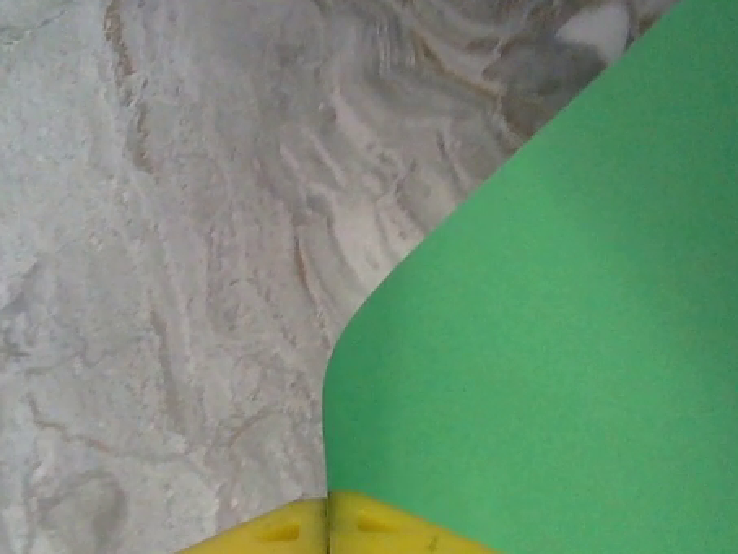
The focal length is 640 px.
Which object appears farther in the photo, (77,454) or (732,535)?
(77,454)

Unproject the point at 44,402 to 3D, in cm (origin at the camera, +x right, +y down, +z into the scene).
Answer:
(-12.0, 4.6, 22.5)

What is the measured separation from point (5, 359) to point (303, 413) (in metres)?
0.135

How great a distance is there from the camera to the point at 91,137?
10.34 inches

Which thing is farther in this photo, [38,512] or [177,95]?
[177,95]

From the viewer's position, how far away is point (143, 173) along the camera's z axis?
24.4 cm

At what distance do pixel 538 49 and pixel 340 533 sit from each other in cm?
16.6

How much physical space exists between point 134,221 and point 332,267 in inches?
3.52

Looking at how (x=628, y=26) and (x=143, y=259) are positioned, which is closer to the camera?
(x=628, y=26)

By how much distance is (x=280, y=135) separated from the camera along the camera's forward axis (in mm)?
224

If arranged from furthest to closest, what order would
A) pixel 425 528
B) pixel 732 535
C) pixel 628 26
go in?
pixel 628 26, pixel 732 535, pixel 425 528

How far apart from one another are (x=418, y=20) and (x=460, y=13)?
15mm

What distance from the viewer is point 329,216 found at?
20.5 centimetres

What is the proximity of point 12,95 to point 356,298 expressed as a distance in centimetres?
22.1

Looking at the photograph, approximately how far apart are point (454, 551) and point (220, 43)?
0.229 m

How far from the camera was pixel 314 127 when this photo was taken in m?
0.220

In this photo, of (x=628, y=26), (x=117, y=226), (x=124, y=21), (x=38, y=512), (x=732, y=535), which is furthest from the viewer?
(x=124, y=21)

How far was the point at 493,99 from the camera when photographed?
0.197 m

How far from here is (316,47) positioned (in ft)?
0.760

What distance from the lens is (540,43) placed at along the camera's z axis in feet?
0.649

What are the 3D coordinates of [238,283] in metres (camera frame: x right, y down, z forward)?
(-0.044, 0.002, 0.210)

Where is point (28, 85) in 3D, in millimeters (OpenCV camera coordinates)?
(-164, -92, 293)

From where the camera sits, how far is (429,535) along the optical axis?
0.078 m
